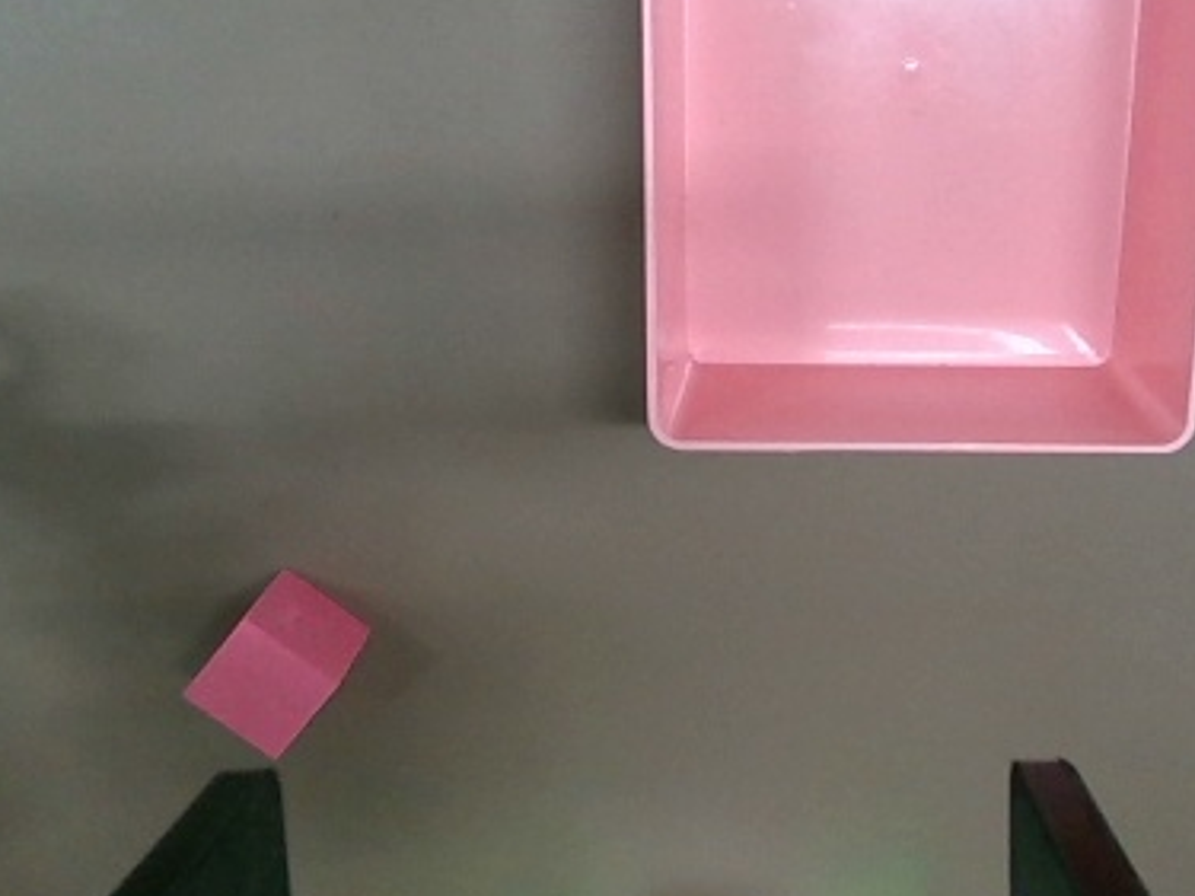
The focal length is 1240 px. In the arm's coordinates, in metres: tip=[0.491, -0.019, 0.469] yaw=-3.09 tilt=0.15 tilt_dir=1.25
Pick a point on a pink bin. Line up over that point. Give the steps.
Pink bin: pixel (912, 412)
Going straight down, the gripper lands at: (749, 216)
Error right in the image: about 0.079 m
Error up in the image: about -0.084 m
Image right, in the arm's axes = (cos(yaw), sin(yaw)) = (cos(-3.09), sin(-3.09)) = (-0.999, -0.052)
Image up, in the arm's axes = (-sin(yaw), cos(yaw)) = (0.052, -0.999)
Move = error right * image right + error up * image up = 0.079 * (-0.999, -0.052) + (-0.084) * (0.052, -0.999) = (-0.083, 0.080) m
New position = tip + move = (0.491, -0.019) + (-0.083, 0.080) = (0.408, 0.061) m
Length of the move = sqrt((-0.083)^2 + 0.080^2) = 0.115 m
Lined up before the move (within 0.02 m)? 0.115 >= 0.02, so no
